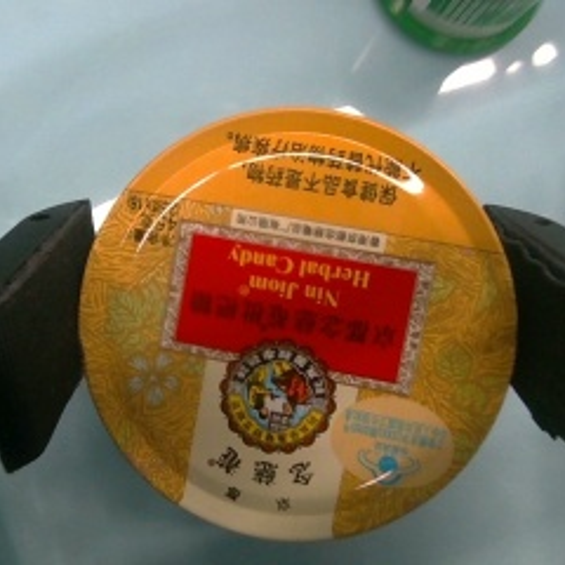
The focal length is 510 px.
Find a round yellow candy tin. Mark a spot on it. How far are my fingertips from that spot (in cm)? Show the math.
Where the fingertips would meet: at (271, 260), depth ≈ 10.8 cm
Round yellow candy tin: at (300, 304), depth ≈ 7.4 cm
Ahead = object depth − fingertip depth = 7.4 − 10.8 = -3.4 cm
Right of the fingertips ≈ 0.3 cm
Down from the fingertips ≈ 0.8 cm
Distance = √(ahead² + right² + down²) = √((-3.4)² + 0.3² + 0.8²) = 3.5 cm
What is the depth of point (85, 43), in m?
0.113
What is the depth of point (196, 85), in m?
0.113
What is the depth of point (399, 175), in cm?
7.3
